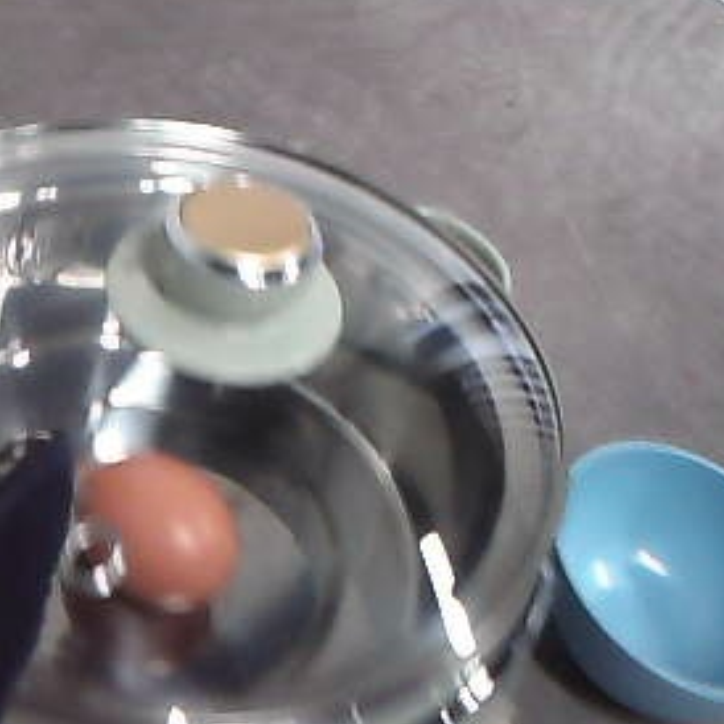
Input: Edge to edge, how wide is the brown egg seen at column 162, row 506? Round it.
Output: 4 cm
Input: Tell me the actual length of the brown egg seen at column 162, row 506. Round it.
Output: 5 cm
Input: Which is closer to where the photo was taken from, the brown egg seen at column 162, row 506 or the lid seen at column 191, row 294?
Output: the lid
